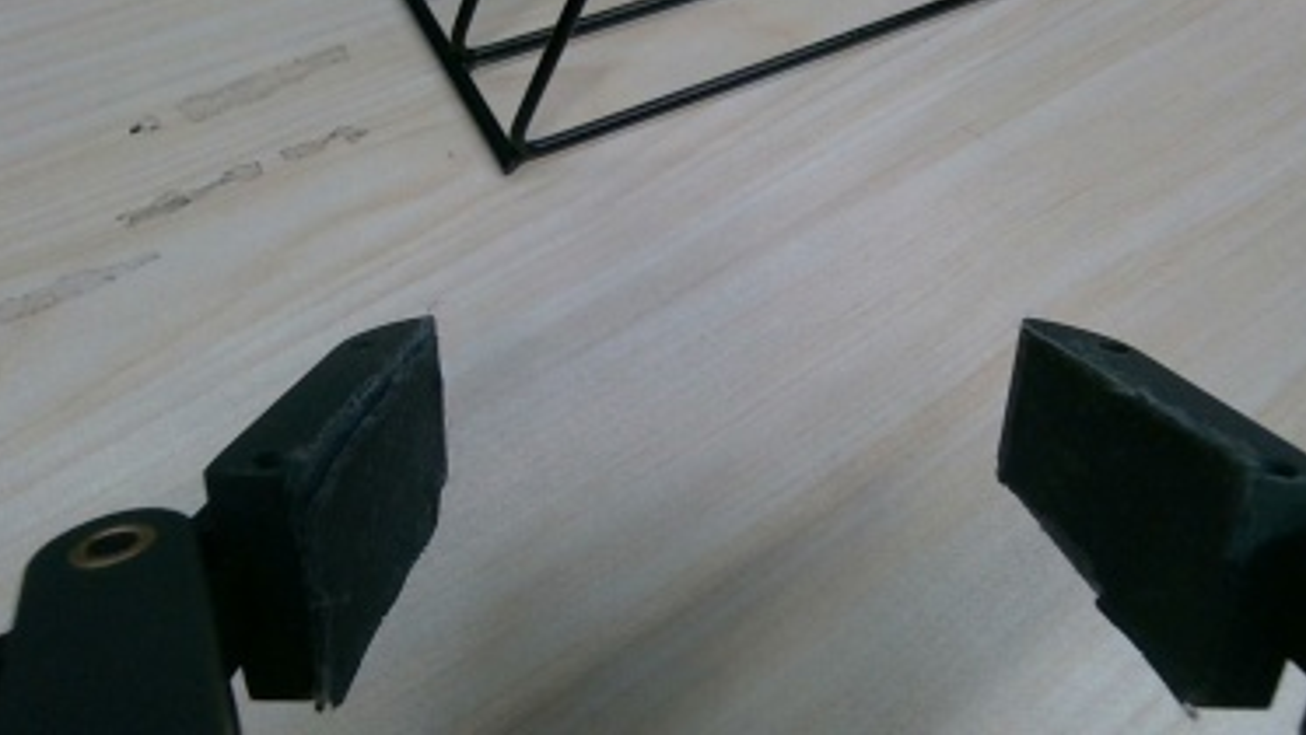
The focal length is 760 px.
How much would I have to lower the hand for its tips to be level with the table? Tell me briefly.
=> The tips are 1.3 inches up.
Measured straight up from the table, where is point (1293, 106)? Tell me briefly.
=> It's 0.0 inches up.
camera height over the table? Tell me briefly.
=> The camera is at 5.2 inches.
